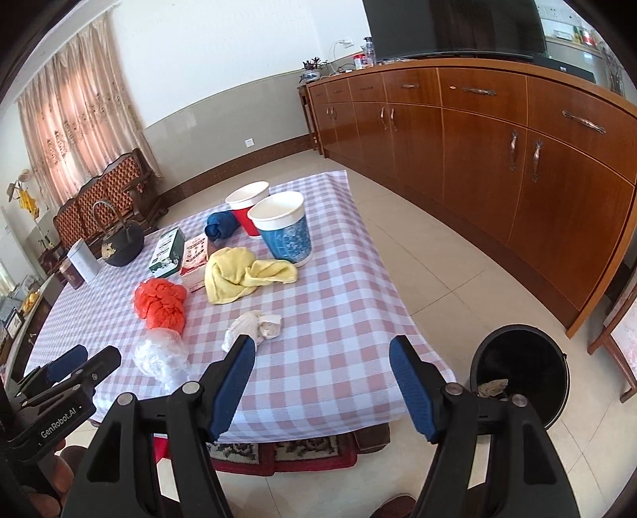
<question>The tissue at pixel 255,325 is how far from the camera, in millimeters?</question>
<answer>About 228 mm.</answer>
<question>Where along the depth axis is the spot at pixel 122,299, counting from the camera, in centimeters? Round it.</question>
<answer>Close to 39 cm.</answer>
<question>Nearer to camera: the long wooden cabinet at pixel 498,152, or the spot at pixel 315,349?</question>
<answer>The spot at pixel 315,349 is in front.</answer>
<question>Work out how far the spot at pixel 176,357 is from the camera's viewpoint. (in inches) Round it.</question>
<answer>Around 8 in.</answer>
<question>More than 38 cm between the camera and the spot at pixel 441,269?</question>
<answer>yep</answer>
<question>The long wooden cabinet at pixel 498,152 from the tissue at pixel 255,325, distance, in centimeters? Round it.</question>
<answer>They're about 86 cm apart.</answer>
